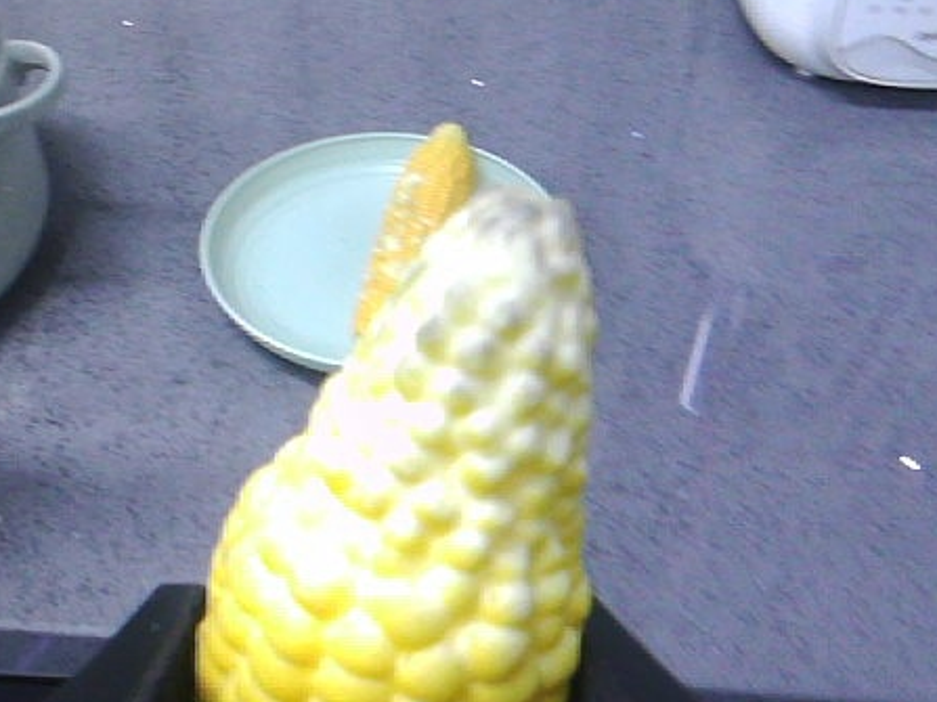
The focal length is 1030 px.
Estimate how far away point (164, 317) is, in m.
0.56
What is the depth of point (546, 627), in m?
0.10
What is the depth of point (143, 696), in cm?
8.9
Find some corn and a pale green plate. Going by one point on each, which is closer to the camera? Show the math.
Corn: at (403, 594), depth ≈ 9.1 cm
Pale green plate: at (290, 231), depth ≈ 59.9 cm
Comparison: 9.1 < 59.9
Closer: corn
